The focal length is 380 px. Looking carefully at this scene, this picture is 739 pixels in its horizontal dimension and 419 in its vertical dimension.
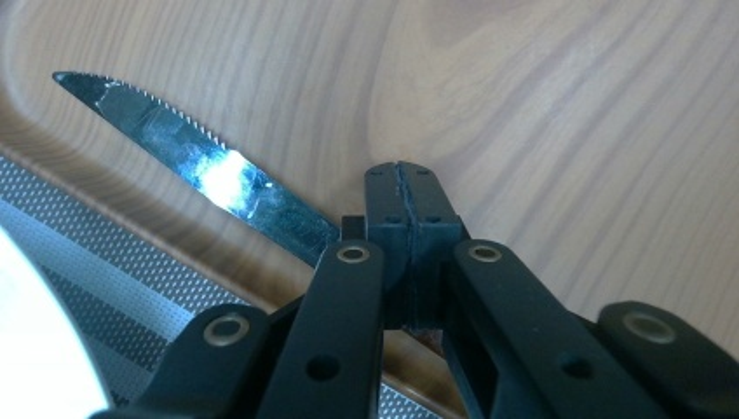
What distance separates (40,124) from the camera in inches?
4.21

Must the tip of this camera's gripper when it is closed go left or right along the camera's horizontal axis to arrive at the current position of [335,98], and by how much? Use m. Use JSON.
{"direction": "left", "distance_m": 0.020}

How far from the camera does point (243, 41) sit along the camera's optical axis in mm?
108

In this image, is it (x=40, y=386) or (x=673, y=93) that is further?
(x=673, y=93)

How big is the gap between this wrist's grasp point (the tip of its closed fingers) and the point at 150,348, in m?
0.085

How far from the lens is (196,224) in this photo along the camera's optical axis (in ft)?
0.356

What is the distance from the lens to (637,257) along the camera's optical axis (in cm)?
11.0

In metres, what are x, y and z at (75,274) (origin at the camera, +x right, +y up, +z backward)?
(-0.087, -0.019, -0.111)

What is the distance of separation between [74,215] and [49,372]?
0.155 feet

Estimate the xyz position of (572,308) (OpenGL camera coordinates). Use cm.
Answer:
(6.0, -2.9, -11.1)

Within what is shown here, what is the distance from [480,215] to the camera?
4.32 inches

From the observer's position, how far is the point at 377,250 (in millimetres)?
75

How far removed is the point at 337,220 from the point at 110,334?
2.98 inches

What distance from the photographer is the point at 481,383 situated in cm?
6.5

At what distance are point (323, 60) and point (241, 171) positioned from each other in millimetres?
40

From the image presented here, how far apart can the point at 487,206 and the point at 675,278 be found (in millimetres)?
60

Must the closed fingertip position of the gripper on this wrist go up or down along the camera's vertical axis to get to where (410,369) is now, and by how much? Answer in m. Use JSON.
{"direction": "down", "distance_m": 0.043}

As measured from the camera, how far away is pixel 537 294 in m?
0.063

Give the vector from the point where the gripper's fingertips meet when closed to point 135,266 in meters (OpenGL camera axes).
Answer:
(-0.080, -0.015, -0.001)

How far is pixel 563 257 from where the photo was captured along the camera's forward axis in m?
0.110

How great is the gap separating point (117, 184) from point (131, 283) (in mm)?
30

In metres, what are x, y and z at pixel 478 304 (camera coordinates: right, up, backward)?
(0.018, -0.016, -0.062)

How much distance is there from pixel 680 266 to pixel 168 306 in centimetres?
15.3

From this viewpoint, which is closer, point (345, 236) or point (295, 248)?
point (345, 236)
